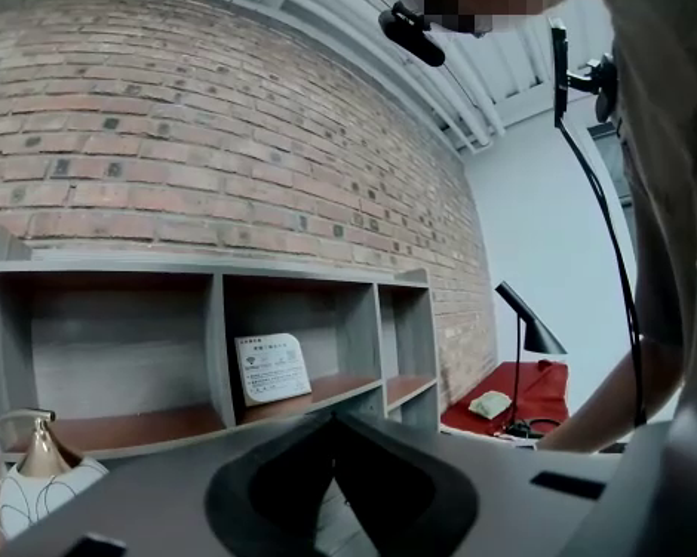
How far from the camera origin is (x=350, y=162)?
0.757 metres

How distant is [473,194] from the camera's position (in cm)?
197.8

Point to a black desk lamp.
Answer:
(522, 331)

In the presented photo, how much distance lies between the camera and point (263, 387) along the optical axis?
32.7cm

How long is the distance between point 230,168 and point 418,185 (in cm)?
93.1

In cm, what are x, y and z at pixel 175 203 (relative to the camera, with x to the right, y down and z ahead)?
(-33.4, -15.6, 35.9)

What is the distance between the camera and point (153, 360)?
273mm

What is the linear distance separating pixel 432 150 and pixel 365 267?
1257 millimetres

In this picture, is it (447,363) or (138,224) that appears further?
(447,363)

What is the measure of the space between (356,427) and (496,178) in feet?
8.055

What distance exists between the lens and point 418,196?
3.530ft

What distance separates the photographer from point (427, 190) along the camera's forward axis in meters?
1.176

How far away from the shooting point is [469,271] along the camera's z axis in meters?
1.402

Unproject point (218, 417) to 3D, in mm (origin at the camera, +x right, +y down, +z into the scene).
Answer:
(-189, 203, 258)

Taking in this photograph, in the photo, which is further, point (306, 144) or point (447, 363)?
point (447, 363)

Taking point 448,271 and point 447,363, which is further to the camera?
point 448,271

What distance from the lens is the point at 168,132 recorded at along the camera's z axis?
1.183 feet

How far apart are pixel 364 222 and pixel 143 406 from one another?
2.412 ft
